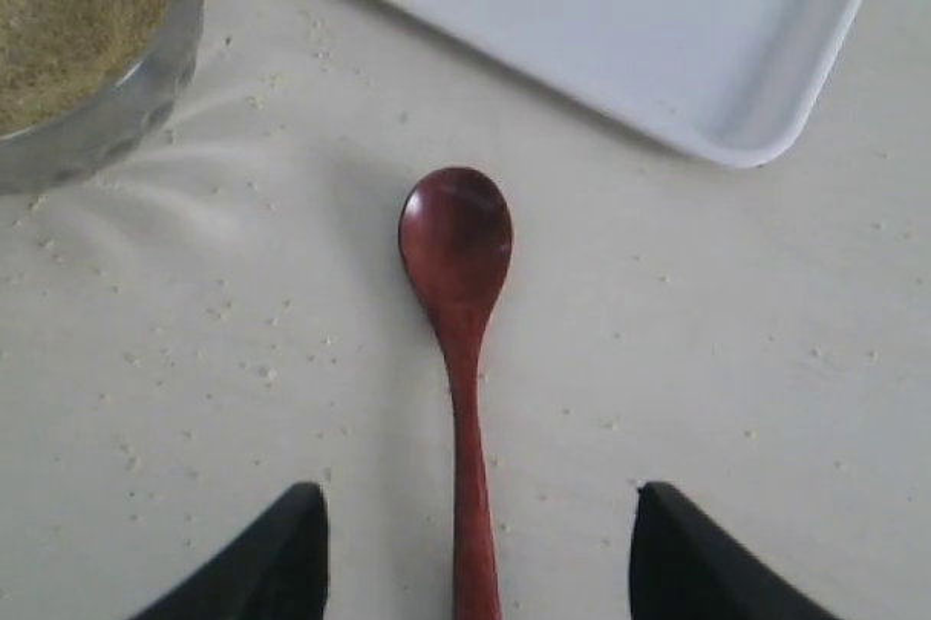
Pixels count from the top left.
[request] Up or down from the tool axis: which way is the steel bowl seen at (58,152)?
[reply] Move the gripper up.
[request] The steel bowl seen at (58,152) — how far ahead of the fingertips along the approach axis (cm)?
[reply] 13.0 centimeters more.
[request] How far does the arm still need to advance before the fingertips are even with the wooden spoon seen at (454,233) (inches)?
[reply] 6.6 inches forward.
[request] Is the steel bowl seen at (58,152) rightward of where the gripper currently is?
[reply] no
